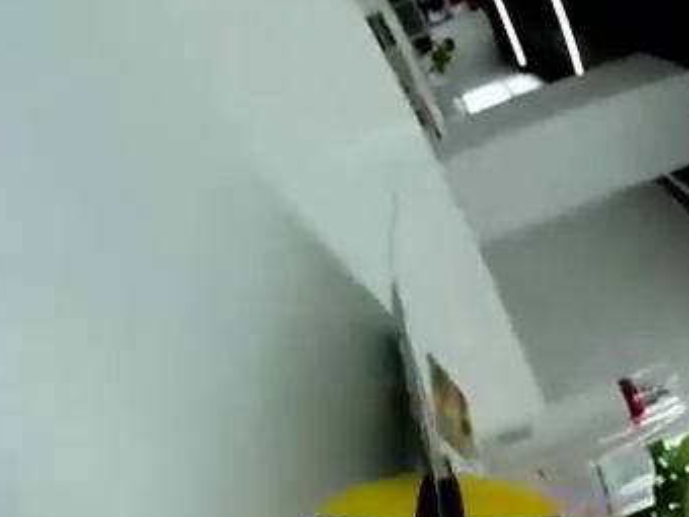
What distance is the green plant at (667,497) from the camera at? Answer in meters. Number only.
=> 0.64
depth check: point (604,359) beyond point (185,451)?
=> yes
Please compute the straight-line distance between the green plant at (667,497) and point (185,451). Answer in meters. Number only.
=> 1.04
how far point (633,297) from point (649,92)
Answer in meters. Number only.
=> 1.50
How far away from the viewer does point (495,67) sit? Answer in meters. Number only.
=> 5.42
